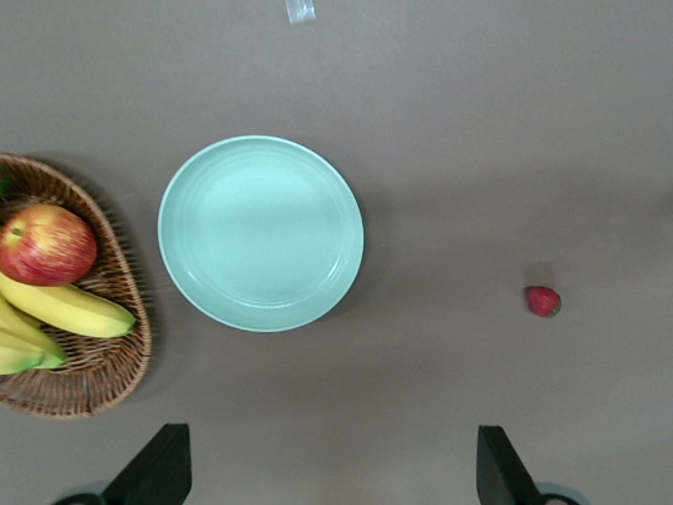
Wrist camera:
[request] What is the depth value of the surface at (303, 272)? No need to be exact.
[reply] ~51 cm
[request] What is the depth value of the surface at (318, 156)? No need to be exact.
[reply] ~46 cm
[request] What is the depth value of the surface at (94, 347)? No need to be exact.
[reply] ~53 cm
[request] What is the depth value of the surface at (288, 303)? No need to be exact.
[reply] ~52 cm
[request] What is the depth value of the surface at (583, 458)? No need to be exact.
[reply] ~58 cm
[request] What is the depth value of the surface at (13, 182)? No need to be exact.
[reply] ~47 cm
